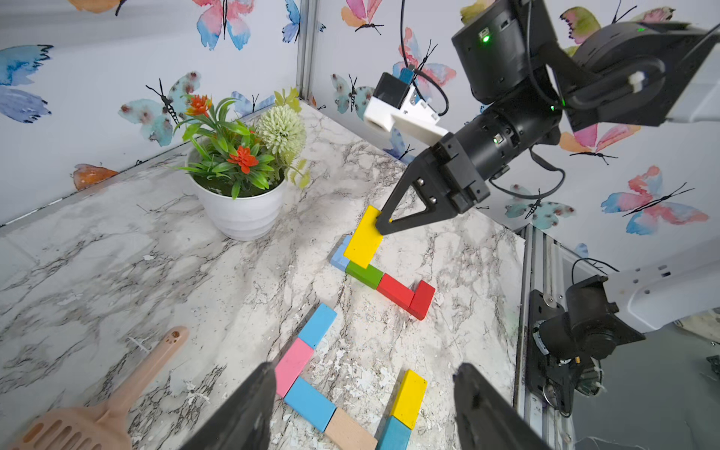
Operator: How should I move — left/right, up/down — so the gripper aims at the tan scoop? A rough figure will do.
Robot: You point straight at the tan scoop after moving 25 centimeters to the left and 17 centimeters down.
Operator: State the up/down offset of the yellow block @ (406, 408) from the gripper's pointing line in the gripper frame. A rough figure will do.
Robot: Relative to where the jaws point in the wrist view, the yellow block @ (406, 408) is 25 centimeters down.
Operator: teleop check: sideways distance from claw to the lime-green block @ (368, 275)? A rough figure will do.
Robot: With respect to the gripper tips, the lateral displacement of the lime-green block @ (368, 275) is 1 centimeter to the right.
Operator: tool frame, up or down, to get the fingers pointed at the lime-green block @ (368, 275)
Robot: To aim directly at the lime-green block @ (368, 275), the end effector must shift, in its own frame, down.
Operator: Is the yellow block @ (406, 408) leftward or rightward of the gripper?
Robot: In the photo, the yellow block @ (406, 408) is found to the right of the gripper.
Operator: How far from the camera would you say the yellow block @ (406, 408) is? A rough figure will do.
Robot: From the viewpoint of this photo, the yellow block @ (406, 408) is 33 centimeters away.
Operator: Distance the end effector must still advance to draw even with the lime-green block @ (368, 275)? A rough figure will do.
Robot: The approach depth from the fingertips to the lime-green block @ (368, 275) is about 28 centimeters.
